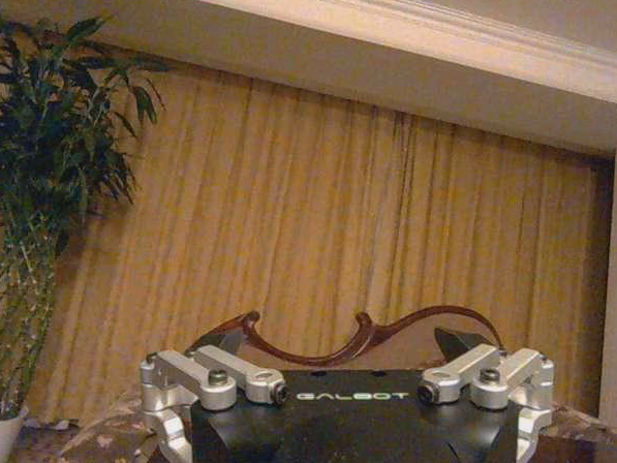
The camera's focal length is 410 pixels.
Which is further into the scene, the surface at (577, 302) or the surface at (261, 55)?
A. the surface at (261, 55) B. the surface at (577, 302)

B

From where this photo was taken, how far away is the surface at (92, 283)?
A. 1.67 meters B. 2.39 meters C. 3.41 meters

B

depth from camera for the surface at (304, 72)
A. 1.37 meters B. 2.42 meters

B

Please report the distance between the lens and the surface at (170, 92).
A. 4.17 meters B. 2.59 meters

B

